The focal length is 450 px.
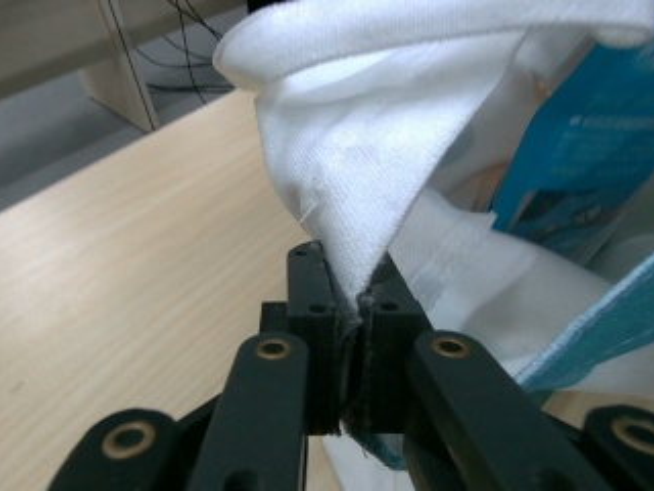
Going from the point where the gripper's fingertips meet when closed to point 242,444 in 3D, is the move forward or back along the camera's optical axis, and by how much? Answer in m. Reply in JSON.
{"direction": "back", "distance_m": 0.060}

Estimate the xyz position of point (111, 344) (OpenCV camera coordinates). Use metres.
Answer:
(-0.153, 0.070, 0.304)

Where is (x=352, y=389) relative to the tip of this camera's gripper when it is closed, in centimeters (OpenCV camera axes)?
(0.3, 2.2, -2.2)

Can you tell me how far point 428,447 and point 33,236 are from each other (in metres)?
0.432

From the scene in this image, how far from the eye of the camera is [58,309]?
328 mm

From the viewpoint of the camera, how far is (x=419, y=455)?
2.94 inches

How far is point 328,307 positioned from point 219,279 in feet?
0.897

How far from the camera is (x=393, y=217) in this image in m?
0.096

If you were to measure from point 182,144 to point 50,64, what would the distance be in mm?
891

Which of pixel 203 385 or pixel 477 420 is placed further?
pixel 203 385

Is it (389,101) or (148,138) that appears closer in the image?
(389,101)

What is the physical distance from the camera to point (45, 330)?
0.315m

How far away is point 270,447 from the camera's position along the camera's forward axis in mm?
53

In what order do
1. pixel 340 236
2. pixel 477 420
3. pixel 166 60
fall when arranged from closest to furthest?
pixel 477 420
pixel 340 236
pixel 166 60

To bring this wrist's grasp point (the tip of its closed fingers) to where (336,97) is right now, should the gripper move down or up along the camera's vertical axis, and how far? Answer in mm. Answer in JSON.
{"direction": "up", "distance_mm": 52}

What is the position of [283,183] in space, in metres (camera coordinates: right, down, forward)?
(-0.015, -0.021, 0.147)

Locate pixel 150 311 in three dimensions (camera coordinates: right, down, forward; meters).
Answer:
(-0.133, 0.050, 0.324)

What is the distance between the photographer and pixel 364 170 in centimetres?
10.9

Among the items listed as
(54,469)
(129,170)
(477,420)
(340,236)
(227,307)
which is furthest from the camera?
(129,170)

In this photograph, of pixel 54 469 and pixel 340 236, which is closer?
pixel 340 236

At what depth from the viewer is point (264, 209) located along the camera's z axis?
402 millimetres

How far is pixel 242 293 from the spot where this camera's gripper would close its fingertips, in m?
0.231

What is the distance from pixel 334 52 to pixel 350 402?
0.087 meters

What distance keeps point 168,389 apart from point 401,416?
23.3 centimetres

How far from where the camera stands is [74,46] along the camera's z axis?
3.663 feet

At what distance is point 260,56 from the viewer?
0.439 feet

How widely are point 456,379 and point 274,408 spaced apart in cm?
2.7
